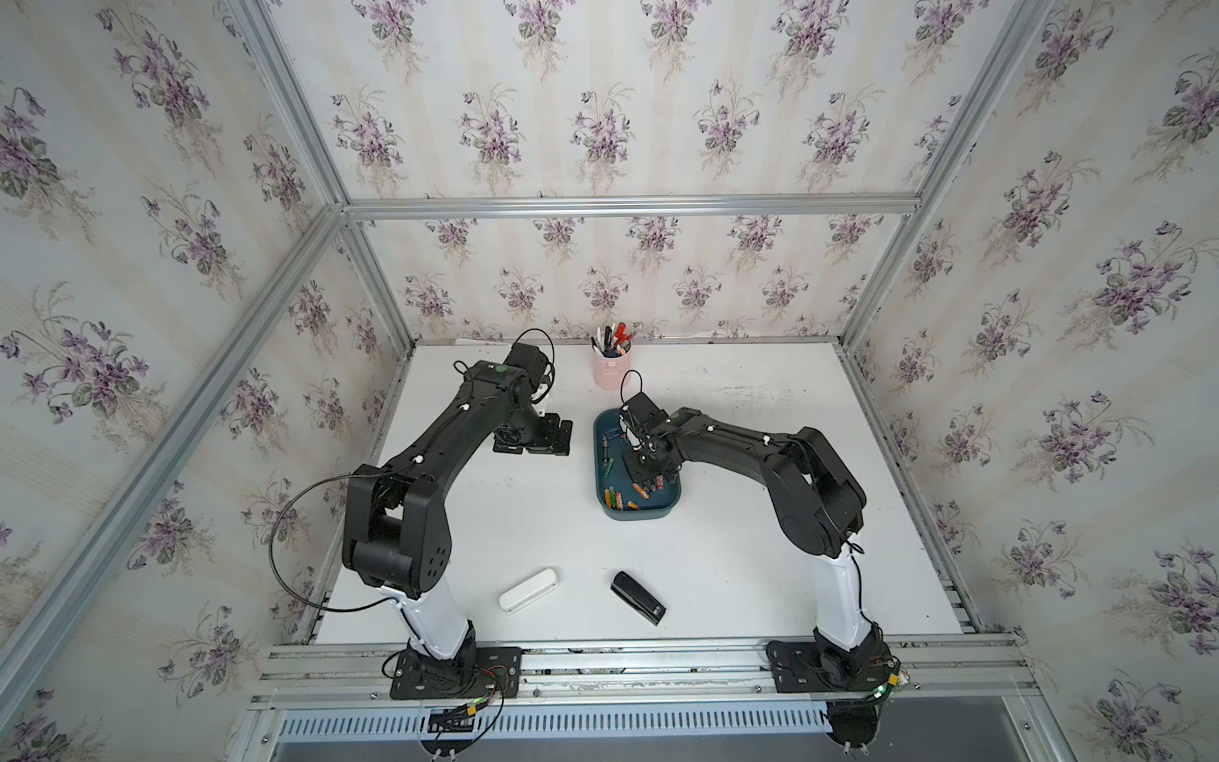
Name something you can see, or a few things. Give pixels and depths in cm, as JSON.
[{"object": "white oblong case", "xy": [526, 593], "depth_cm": 79.5}, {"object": "black stapler", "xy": [635, 596], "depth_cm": 79.0}]
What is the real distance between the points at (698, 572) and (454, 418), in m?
0.549
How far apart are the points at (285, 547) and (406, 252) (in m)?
0.646
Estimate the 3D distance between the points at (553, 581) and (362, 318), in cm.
73.7
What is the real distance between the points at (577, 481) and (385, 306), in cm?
64.6
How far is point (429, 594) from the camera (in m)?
0.499
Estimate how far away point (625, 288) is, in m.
1.160
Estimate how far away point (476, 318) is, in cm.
121.5
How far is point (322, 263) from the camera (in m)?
0.858
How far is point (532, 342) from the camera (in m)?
1.253
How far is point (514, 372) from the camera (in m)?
0.643
